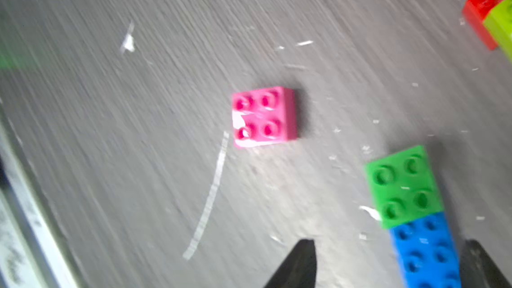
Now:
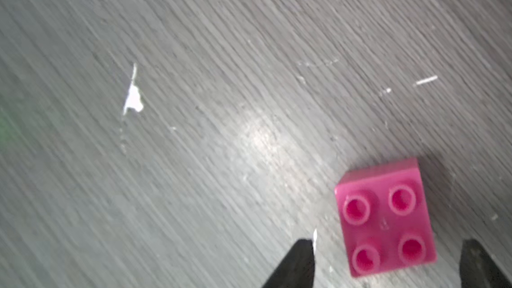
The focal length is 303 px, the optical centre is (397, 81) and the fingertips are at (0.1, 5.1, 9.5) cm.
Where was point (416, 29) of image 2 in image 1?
[302, 12]
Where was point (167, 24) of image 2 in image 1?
out of view
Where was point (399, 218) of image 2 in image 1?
[264, 111]
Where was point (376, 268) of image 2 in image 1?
[246, 138]
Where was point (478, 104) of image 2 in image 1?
[334, 59]
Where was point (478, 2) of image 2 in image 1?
out of view
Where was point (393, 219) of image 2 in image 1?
[260, 111]
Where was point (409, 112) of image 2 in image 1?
[292, 62]
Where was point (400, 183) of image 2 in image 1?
[268, 92]
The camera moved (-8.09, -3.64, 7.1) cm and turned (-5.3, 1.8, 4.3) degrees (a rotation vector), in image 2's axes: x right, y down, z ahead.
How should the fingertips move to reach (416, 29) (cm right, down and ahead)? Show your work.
In image 1: (302, 12)
Lens distortion: small
With the camera's turn undone = (302, 12) rotated by (5.3, -1.8, -4.3) degrees = (283, -11)
Parallax in x = 283 − 416 = -133 px
Pixels from centre = 283 − 397 = -114 px
Depth = (focal length × move right − pixels from centre × move ahead) ÷ parallax = (303 × (-8.09) − (-114) × 7.1) ÷ (-133) = (-2451.27 − (-809.4)) ÷ (-133) = -1641.87 ÷ (-133) = 12.3 cm
Right of the camera = (x − centre x) × depth ÷ focal length = (416 − 397) × 12.3 ÷ 303 = 0.8 cm
Down from the camera = (y − centre y) × depth ÷ focal length = (29 − 81) × 12.3 ÷ 303 = -2.1 cm
From the fingertips = (right, down, depth) − fingertips = (0.8, -2.1, 12.3) − (0.1, 5.1, 9.5) = (0.7, -7.2, 2.8) cm
Would the fingertips close on that exact spot? no
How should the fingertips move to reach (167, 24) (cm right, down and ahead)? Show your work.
In image 1: out of view, so can't triangulate
Depth ≈ 12.8 cm
Right of the camera = (x − centre x) × depth ÷ focal length = (167 − 397) × 12.8 ÷ 303 = -9.7 cm
Down from the camera = (y − centre y) × depth ÷ focal length = (24 − 81) × 12.8 ÷ 303 = -2.4 cm
From the fingertips = (right, down, depth) − fingertips = (-9.7, -2.4, 12.8) − (0.1, 5.1, 9.5) = (-9.8, -7.5, 3.3) cm
Would the fingertips close on that exact spot? no
